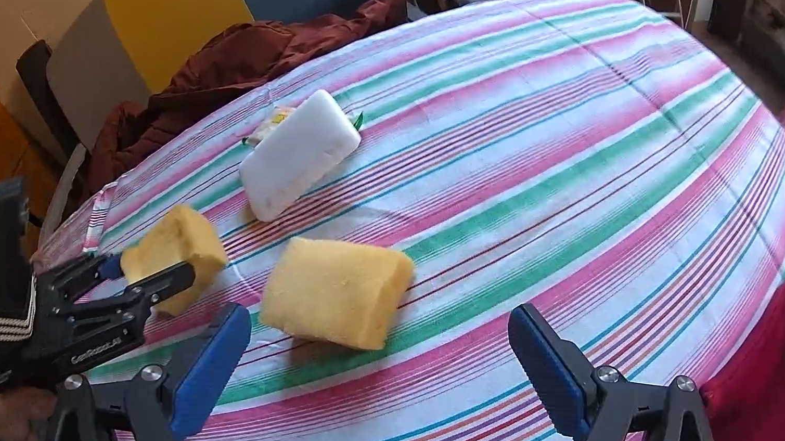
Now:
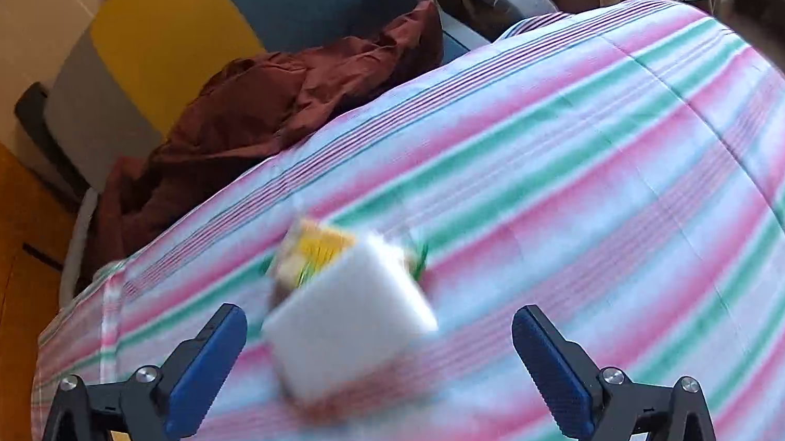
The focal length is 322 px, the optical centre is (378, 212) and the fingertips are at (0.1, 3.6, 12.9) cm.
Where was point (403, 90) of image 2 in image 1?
[363, 41]
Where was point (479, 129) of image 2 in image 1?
[409, 59]
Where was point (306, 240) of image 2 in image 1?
[279, 116]
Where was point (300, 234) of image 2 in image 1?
[275, 115]
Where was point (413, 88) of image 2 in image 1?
[371, 39]
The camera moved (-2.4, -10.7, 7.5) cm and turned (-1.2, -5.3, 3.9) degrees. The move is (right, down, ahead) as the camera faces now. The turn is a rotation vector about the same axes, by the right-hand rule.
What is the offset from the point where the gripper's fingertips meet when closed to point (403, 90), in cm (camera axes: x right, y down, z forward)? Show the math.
Match in image 1: (363, 41)
Lens distortion: too large to triangulate
Depth by eye ≈ 27.6 cm
Right of the camera ≈ 2.3 cm
Down from the camera ≈ -11.1 cm
From the fingertips = (right, down, depth) - fingertips = (2.3, -11.1, 27.6) - (0.1, 3.6, 12.9) = (2.2, -14.7, 14.7) cm
Would the fingertips close on that exact spot? no
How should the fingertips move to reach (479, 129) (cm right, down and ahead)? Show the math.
Match in image 1: (409, 59)
Lens distortion: too large to triangulate
Depth by eye ≈ 22.2 cm
Right of the camera ≈ 7.4 cm
Down from the camera ≈ -6.1 cm
From the fingertips = (right, down, depth) - fingertips = (7.4, -6.1, 22.2) - (0.1, 3.6, 12.9) = (7.3, -9.7, 9.3) cm
Would the fingertips close on that exact spot? no
